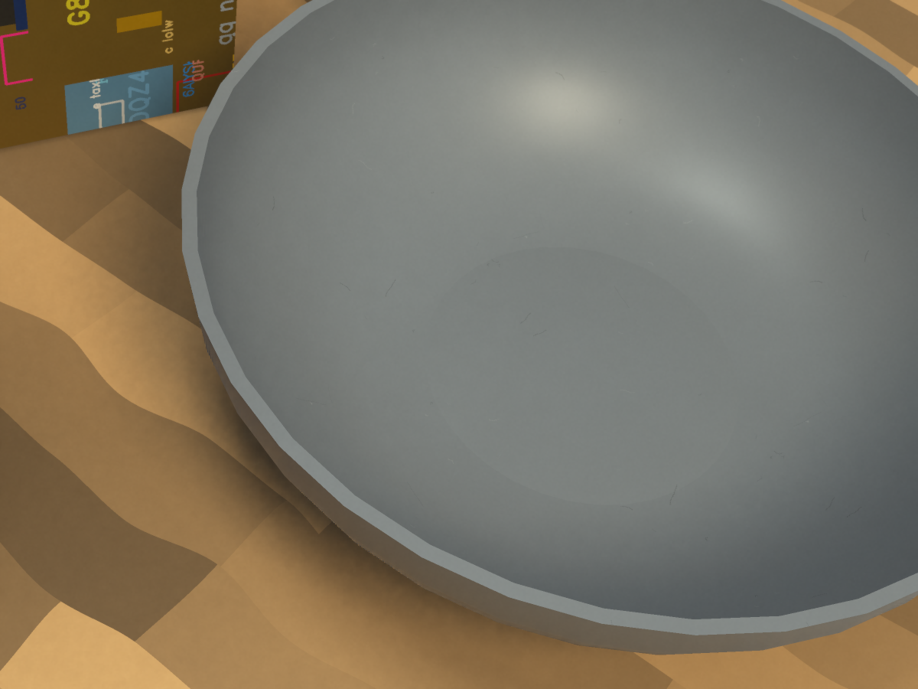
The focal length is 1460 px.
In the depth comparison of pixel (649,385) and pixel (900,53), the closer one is pixel (649,385).
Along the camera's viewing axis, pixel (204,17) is 36 centimetres out.
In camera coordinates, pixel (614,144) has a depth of 38 centimetres.
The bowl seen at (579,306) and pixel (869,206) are 8 centimetres apart.
